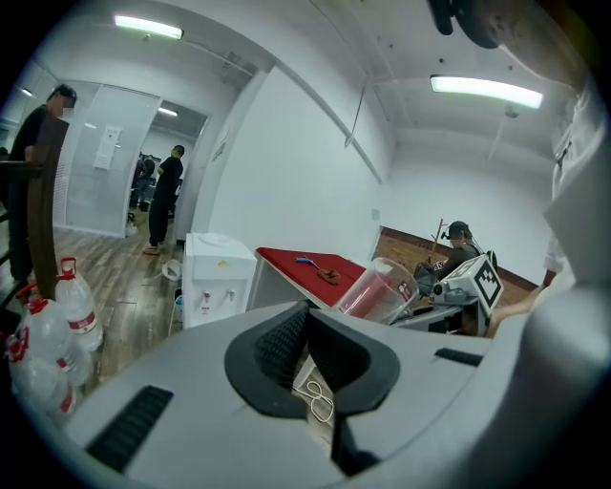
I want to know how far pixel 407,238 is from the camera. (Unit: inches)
roughly 87.5 in
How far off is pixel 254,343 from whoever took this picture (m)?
roughly 0.057 m
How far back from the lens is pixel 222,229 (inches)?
roughly 34.6 in
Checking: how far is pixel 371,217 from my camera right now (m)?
roughly 2.386 m
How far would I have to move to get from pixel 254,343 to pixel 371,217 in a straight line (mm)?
roughly 2659 mm
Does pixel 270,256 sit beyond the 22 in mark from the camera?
yes
